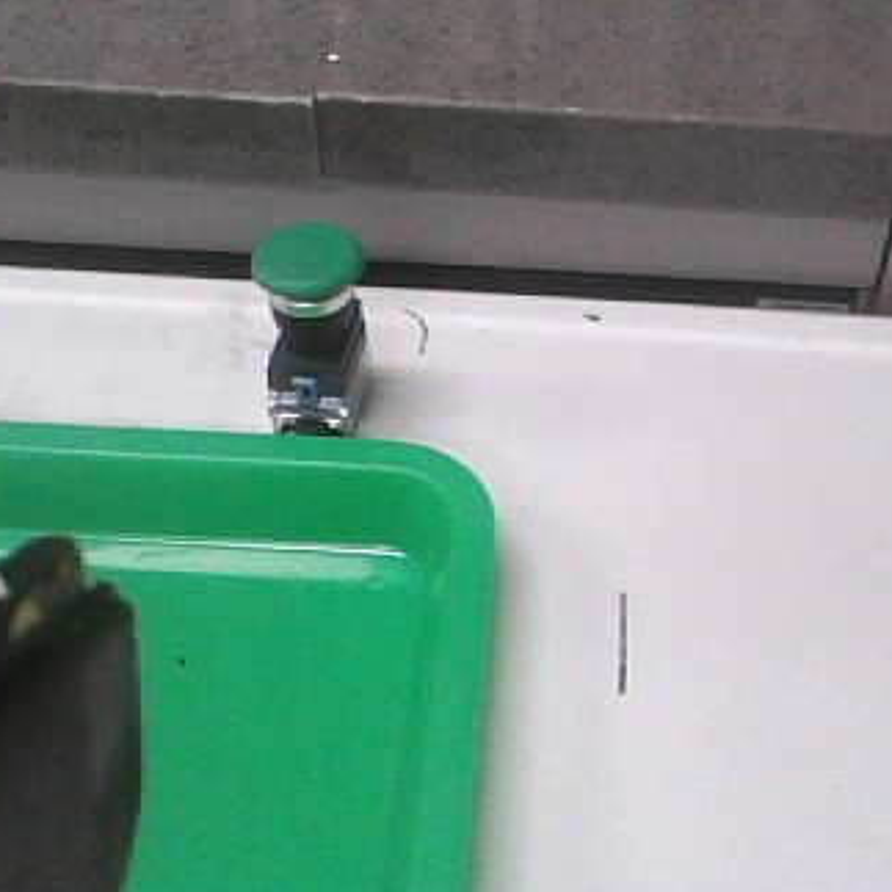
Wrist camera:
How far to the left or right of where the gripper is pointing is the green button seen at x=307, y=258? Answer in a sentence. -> The sideways correction needed to align the end effector with the green button seen at x=307, y=258 is 81 millimeters left.
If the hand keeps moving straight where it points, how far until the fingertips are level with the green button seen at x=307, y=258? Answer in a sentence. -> The forward offset of the green button seen at x=307, y=258 from the gripper's fingertips along the gripper's axis is 336 millimeters.
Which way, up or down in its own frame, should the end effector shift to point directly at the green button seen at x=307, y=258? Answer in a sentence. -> To aim directly at the green button seen at x=307, y=258, the end effector must shift, in its own frame, down.
